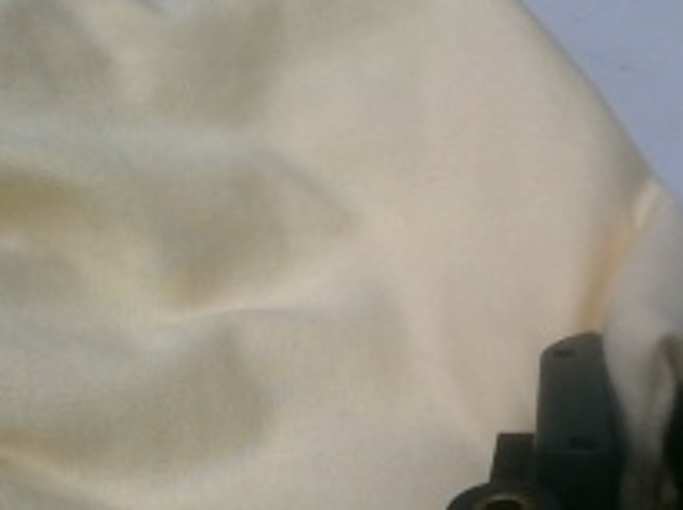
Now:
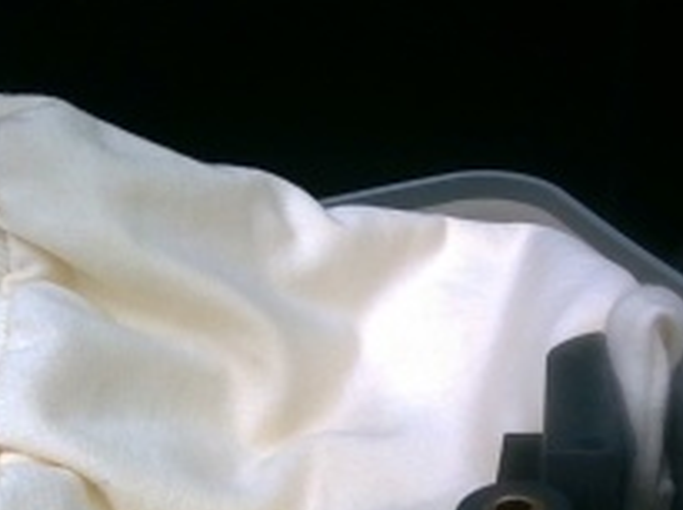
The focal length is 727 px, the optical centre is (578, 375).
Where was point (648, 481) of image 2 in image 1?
moved
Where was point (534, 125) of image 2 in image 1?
out of view
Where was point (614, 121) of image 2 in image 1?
out of view
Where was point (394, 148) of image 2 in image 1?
out of view
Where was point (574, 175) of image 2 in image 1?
out of view
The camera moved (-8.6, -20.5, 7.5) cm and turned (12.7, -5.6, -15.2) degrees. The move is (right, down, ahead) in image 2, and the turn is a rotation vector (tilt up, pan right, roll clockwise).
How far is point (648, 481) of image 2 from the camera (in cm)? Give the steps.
Same point in image 1: it moved, so can't triangulate
Estimated depth ≈ 8.8 cm
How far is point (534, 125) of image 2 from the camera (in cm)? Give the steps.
Same point in image 1: out of view, so can't triangulate
Estimated depth ≈ 105.1 cm
